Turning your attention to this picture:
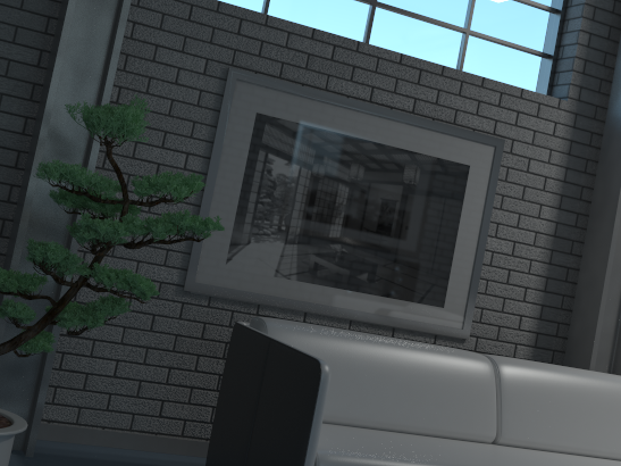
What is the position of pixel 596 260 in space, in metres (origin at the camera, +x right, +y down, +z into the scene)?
(1.43, 0.14, 5.07)

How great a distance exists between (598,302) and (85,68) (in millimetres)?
2716

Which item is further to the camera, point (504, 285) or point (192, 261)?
point (504, 285)

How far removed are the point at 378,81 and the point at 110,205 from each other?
200cm

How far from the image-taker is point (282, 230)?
181 inches

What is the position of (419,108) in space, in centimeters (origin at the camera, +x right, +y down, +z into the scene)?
(53, -60, 486)

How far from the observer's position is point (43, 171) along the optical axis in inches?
117

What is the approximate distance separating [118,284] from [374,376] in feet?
4.12

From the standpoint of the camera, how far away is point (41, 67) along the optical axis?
4.15m

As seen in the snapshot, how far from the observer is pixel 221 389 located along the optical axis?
13.0ft

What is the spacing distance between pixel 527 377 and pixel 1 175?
2347 mm

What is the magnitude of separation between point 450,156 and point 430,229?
369 mm

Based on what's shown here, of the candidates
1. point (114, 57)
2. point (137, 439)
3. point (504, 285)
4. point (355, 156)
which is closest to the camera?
point (114, 57)

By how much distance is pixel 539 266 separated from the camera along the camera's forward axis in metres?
5.20

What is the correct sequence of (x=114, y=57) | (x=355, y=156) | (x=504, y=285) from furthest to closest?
(x=504, y=285) > (x=355, y=156) > (x=114, y=57)

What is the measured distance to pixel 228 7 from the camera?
445 centimetres

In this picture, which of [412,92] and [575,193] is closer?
[412,92]

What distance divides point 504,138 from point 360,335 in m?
1.56

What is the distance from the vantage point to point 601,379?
177 inches

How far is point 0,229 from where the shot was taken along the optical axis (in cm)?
413

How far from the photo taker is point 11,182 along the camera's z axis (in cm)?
413

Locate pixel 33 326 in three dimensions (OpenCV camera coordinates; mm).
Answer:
(-885, 297, 3229)
